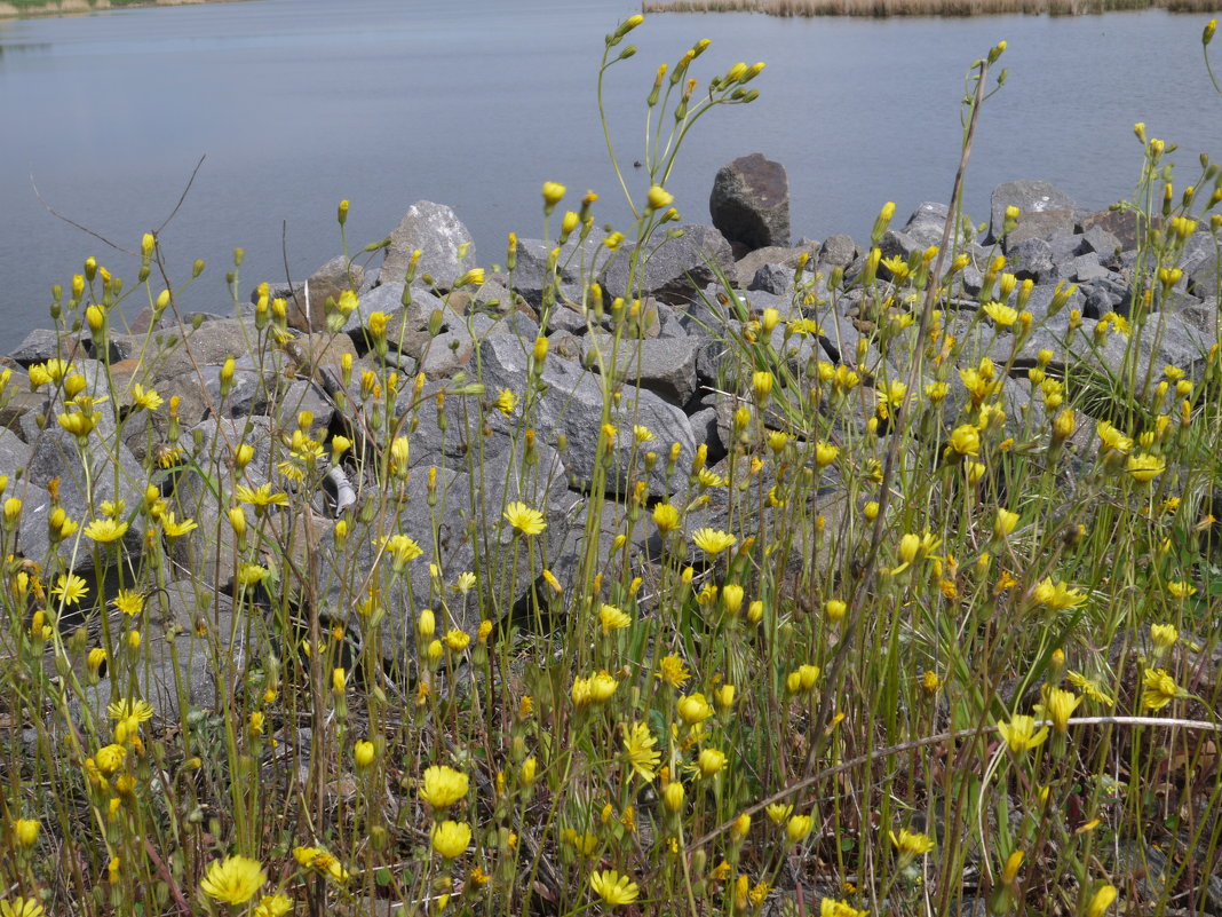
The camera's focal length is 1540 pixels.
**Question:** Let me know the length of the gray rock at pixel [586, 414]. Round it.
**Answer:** It measures roughly 0.6 m.

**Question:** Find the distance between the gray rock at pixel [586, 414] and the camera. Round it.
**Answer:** About 3.6 m from the camera.

